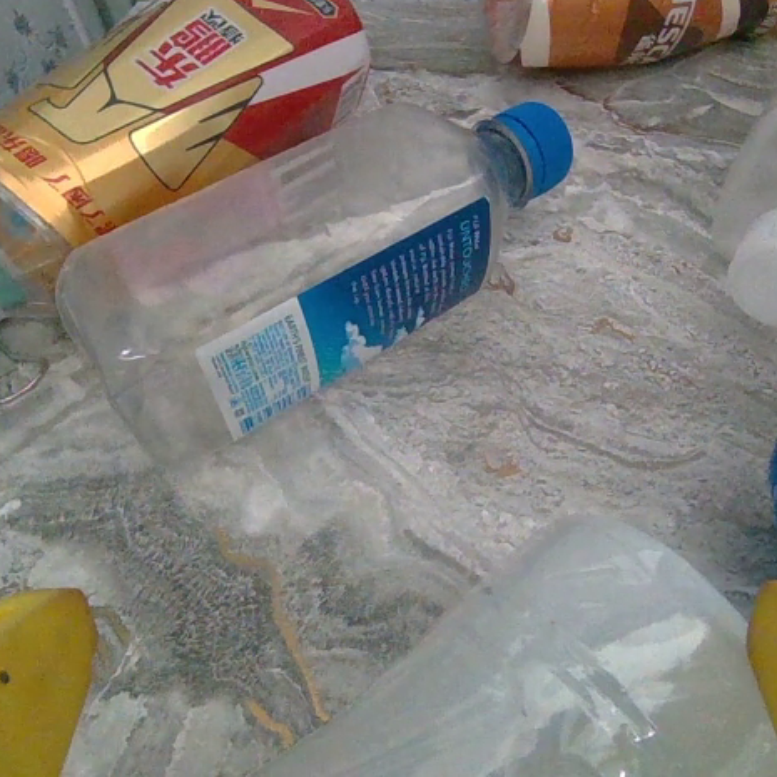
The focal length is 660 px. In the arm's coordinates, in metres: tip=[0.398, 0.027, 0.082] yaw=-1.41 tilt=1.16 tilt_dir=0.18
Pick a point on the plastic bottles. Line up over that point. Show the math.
Plastic bottles: at (316, 293)
Spot straight below the gripper: (429, 731)
Gap right in the image ≈ -0.026 m
Gap up in the image ≈ 0.087 m
Image right, in the arm's axes = (cos(yaw), sin(yaw)) = (cos(-1.41), sin(-1.41)) = (0.160, -0.987)
Image up, in the arm's axes = (-sin(yaw), cos(yaw)) = (0.987, 0.160)
Move = gap right × image right + gap up × image up = -0.026 × (0.160, -0.987) + 0.087 × (0.987, 0.160) = (0.082, 0.040) m
New position = tip + move = (0.398, 0.027) + (0.082, 0.040) = (0.480, 0.067) m
Length of the move = √(0.082² + 0.040²) = 0.091 m
Already lined up (within 0.02 m)? 0.091 ≥ 0.02, so no
